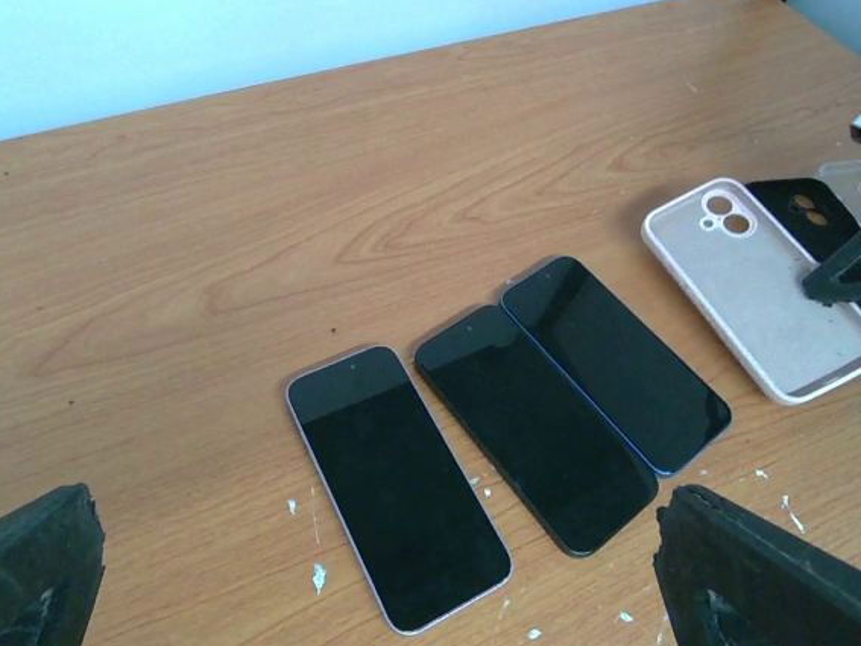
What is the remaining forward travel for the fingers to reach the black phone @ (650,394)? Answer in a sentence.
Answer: Measured along the approach axis, the fingertips are short of the black phone @ (650,394) by 23.3 cm.
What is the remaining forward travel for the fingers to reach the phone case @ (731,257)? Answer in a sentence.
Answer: Measured along the approach axis, the fingertips are short of the phone case @ (731,257) by 30.5 cm.
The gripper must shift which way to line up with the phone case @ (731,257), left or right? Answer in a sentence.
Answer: Relative to the end effector, the phone case @ (731,257) falls on the right.
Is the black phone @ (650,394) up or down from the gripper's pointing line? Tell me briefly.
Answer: Move down.
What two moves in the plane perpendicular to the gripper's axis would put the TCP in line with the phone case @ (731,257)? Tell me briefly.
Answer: Move the gripper 23.8 cm right and 6.5 cm down.
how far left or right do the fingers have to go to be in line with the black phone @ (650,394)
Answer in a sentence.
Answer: The left-right offset of the black phone @ (650,394) with respect to the end effector is 16.6 cm right.
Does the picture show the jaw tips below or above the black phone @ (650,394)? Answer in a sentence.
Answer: In the picture, the jaw tips are below the black phone @ (650,394).
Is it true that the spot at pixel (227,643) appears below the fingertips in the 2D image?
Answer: Yes.
